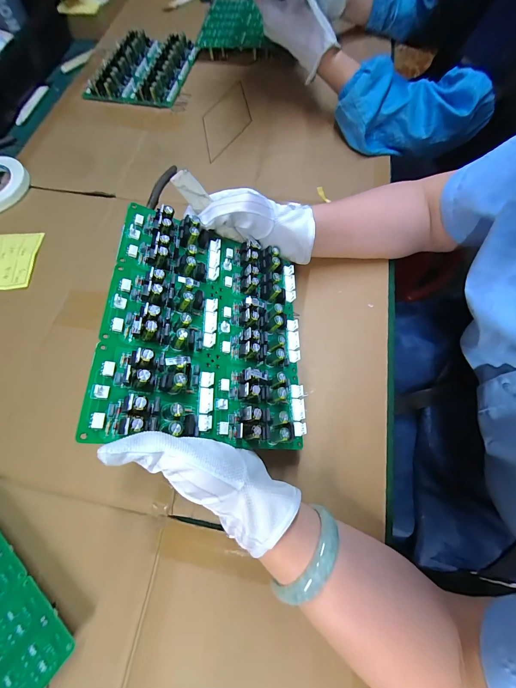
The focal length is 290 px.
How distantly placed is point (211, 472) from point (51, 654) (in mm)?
209

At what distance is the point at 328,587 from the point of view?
0.201 m

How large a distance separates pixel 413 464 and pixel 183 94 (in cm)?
74.1

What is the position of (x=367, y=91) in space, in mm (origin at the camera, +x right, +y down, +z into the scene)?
(159, -368, 421)

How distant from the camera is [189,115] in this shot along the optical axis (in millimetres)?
536

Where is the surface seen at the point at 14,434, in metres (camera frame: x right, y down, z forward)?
(-0.268, 0.100, 0.318)

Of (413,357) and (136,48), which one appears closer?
(413,357)

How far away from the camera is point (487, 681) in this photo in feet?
0.593

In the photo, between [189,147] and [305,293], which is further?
[189,147]

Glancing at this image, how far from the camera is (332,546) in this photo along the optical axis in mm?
208

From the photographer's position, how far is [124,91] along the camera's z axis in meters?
0.533

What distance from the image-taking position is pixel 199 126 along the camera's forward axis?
0.519 m

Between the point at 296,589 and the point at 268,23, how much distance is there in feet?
2.168

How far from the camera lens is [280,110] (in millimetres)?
514

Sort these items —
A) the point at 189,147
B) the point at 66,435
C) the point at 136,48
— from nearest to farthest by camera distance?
the point at 66,435 → the point at 189,147 → the point at 136,48

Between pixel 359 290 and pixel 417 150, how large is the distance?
0.925 feet

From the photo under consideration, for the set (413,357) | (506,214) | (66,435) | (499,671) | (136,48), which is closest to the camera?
(499,671)

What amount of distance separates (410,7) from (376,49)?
0.078m

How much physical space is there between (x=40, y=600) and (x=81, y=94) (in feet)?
2.496

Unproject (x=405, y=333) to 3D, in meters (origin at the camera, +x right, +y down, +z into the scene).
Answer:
(0.220, -0.015, 0.432)

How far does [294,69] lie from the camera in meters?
0.550

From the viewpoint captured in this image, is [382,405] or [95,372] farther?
[382,405]

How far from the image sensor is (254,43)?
59.2cm
